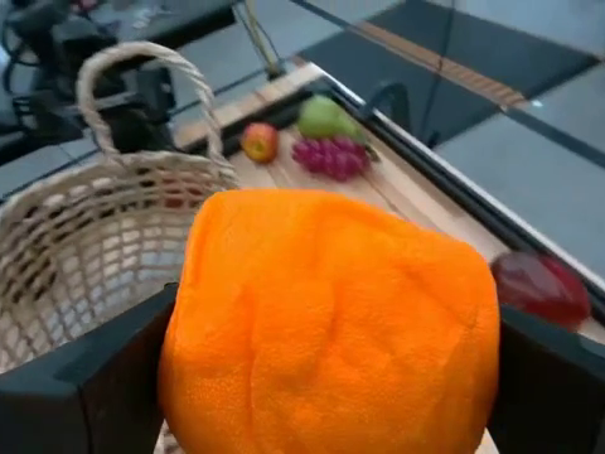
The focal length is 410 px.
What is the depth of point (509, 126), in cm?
178.4
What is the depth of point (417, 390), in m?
0.071
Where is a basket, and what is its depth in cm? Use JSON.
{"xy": [78, 252], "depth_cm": 50.1}
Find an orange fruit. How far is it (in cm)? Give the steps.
Pixel: (330, 347)
Edge pixels: (170, 321), (498, 321)
Apparent span = 498 - 170 = 328 px
True span ≈ 6.3 cm
Depth = focal length · true span / apparent span = 410 · 6.3 / 328 = 7.9 cm
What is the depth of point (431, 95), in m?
2.088
